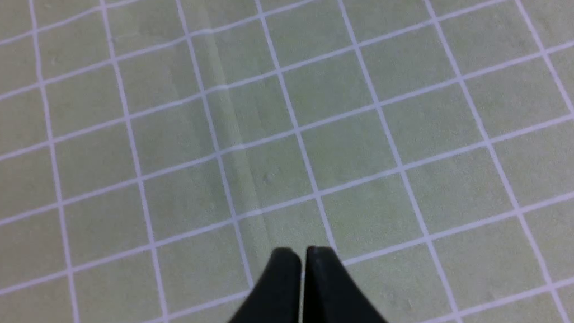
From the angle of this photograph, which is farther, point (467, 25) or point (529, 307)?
point (467, 25)

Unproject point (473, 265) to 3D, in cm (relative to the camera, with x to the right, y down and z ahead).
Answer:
(9.3, 5.2, 25.3)

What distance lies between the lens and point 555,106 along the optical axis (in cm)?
27.0

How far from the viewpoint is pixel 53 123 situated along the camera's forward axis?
0.304 meters

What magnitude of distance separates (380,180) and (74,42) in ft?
0.681

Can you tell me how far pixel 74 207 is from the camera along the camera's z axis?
0.289 meters

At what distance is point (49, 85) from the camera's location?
1.024ft

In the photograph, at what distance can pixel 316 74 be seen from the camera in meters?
0.292

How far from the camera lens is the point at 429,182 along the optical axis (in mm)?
267

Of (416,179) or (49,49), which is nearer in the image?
(416,179)

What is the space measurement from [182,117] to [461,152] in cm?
15.7

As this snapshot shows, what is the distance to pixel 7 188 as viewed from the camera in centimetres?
29.7

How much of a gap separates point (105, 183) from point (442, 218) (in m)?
0.187

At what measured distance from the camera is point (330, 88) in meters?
0.289

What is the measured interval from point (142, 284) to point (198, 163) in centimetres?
7.2

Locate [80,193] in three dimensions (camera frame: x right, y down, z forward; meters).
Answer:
(-0.118, 0.018, 0.290)

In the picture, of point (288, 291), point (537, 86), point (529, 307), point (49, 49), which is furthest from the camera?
point (49, 49)

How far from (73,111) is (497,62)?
0.248 m

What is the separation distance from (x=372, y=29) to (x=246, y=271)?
15.5cm

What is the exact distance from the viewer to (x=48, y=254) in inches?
11.14

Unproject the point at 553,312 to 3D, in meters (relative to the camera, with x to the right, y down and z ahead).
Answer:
(0.128, 0.073, 0.243)

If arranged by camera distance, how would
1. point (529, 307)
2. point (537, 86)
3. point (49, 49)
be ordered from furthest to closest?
1. point (49, 49)
2. point (537, 86)
3. point (529, 307)
